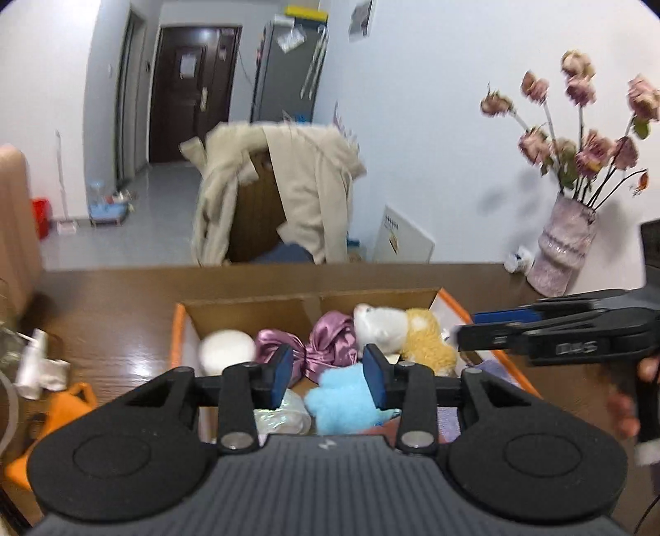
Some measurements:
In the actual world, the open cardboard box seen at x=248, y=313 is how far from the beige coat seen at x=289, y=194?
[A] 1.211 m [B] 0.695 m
B
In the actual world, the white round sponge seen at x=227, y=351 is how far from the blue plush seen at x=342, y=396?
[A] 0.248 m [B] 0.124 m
B
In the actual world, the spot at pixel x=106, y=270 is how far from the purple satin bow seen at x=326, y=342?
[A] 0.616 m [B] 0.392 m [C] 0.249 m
B
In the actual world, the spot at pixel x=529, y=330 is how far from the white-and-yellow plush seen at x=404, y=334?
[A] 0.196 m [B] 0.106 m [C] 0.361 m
A
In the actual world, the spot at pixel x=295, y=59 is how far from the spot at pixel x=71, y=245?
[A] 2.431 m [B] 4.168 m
A
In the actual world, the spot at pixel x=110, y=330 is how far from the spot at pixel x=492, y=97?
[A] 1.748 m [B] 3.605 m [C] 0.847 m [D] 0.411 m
C
